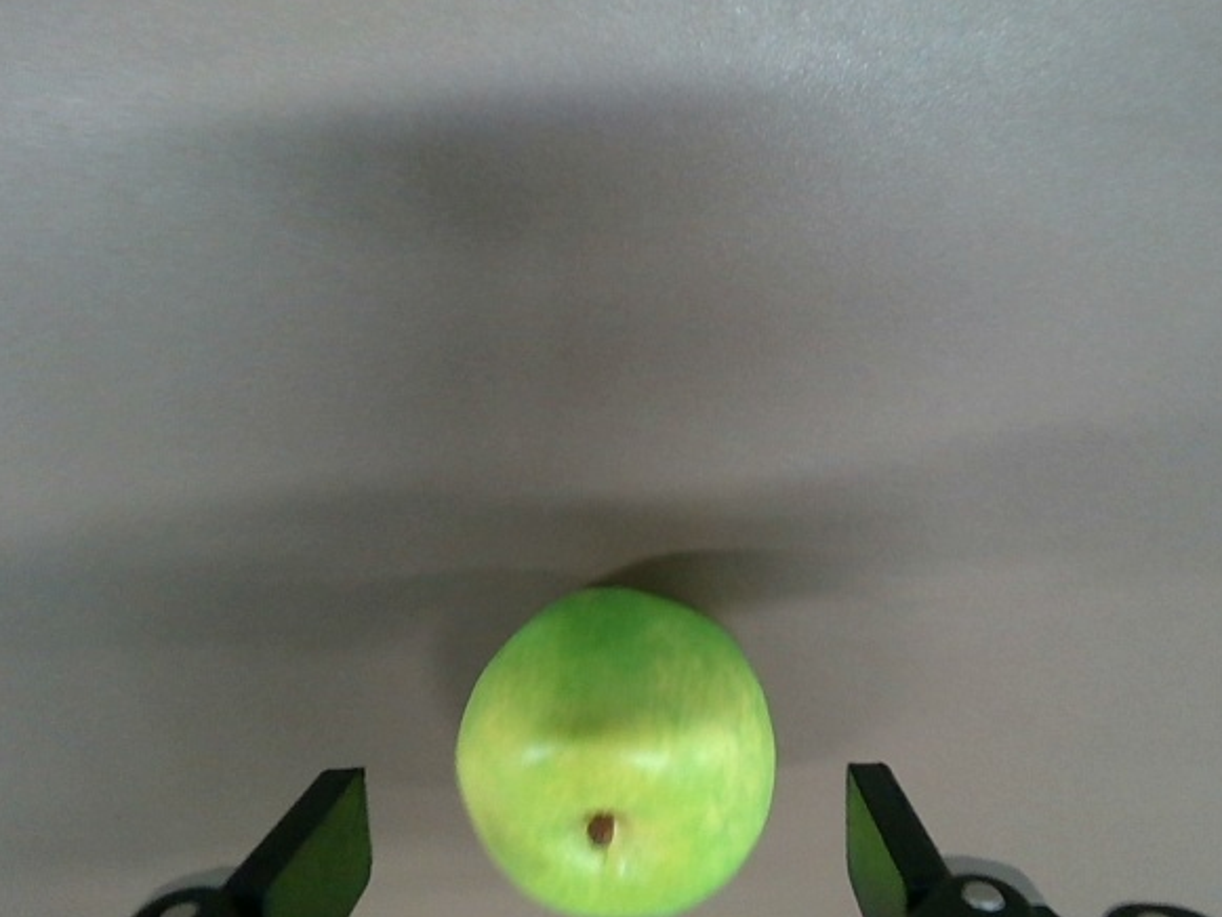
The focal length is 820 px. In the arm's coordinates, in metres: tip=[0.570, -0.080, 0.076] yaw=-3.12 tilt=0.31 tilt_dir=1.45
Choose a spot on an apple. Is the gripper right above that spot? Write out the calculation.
Apple: at (617, 749)
Going straight down, the gripper lands at: (616, 707)
Gap right in the picture ~ 0.000 m
Gap up in the picture ~ -0.007 m
Picture right, in the arm's axes = (cos(yaw), sin(yaw)) = (cos(-3.12), sin(-3.12)) = (-1.000, -0.022)
Picture up, in the arm's axes = (-sin(yaw), cos(yaw)) = (0.022, -1.000)
Move = gap right * picture right + gap up * picture up = 0.000 * (-1.000, -0.022) + (-0.007) * (0.022, -1.000) = (0.000, 0.007) m
New position = tip + move = (0.570, -0.080) + (0.000, 0.007) = (0.570, -0.073) m
Length of the move = sqrt(0.000**2 + 0.007**2) = 0.007 m
Lined up (within 0.02 m)? 0.007 < 0.02, so yes
